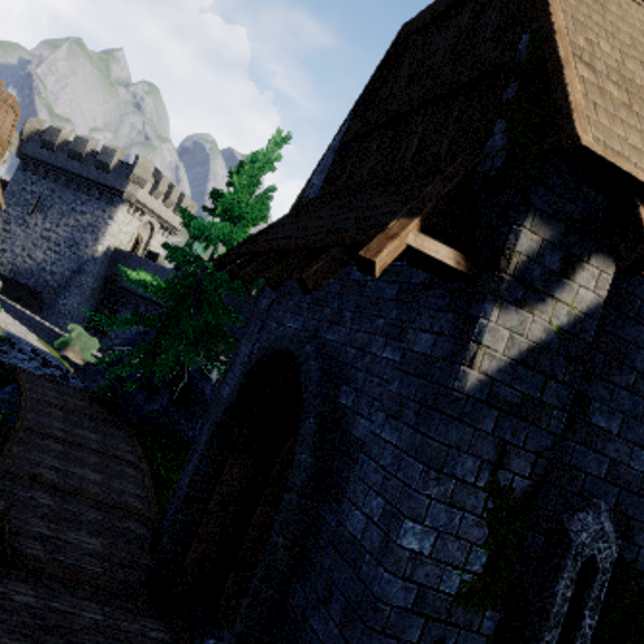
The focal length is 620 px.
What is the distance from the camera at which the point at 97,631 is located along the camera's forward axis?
740cm

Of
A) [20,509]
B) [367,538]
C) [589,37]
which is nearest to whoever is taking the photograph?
[367,538]

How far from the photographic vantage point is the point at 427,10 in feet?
27.7

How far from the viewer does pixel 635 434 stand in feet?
17.7

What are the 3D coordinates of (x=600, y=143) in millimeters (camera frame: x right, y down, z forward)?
(2090, -1354, 4570)

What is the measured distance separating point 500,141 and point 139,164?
1681 inches

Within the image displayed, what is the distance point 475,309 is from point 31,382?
624 inches

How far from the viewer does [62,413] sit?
1570 centimetres

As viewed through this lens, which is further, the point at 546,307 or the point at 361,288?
the point at 361,288

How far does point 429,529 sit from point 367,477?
0.76m

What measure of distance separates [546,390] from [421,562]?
153 cm

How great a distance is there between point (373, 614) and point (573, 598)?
1.80 m

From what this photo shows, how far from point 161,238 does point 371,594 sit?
50.9 meters

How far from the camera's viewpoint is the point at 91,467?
12.7m

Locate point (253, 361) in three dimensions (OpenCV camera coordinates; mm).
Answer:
(-929, 489, 8428)

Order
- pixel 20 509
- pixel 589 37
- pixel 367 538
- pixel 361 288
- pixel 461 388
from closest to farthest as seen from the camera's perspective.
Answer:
pixel 461 388
pixel 367 538
pixel 589 37
pixel 361 288
pixel 20 509

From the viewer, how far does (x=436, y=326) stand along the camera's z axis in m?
5.06

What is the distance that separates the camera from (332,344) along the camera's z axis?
6.94m

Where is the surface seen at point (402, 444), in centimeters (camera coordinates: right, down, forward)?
(60, 90, 489)

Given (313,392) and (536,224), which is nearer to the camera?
(536,224)

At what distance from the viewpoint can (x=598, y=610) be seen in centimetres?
526

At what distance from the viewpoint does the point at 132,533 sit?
10.5 metres

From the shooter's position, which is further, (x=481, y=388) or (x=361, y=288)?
(x=361, y=288)
